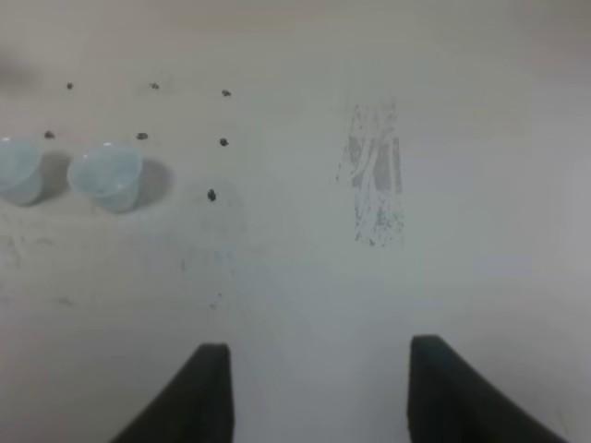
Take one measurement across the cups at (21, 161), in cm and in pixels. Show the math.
Actual size ≈ 5.7 cm
Edges: (21, 137), (21, 205)
Apparent size = 205 − 137 = 68 px
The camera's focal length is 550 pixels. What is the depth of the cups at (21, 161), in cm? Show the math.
Depth = focal length × actual size ÷ apparent size = 550 × 5.7 ÷ 68 = 46.1 cm
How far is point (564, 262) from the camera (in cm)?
42.5
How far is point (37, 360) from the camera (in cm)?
39.2
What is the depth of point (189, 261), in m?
0.439
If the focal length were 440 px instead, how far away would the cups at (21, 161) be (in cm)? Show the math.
Depth = focal length × actual size ÷ apparent size = 440 × 5.7 ÷ 68 = 36.9 cm
